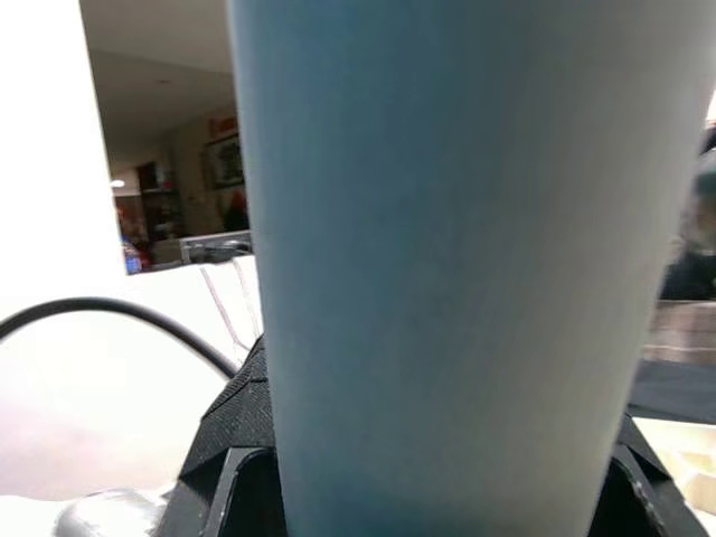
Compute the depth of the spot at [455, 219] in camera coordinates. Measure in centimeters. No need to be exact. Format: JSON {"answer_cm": 4}
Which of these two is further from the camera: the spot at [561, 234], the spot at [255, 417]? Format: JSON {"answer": "spot at [255, 417]"}
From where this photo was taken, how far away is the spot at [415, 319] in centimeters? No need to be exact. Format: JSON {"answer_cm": 5}
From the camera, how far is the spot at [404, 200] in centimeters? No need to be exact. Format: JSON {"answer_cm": 4}
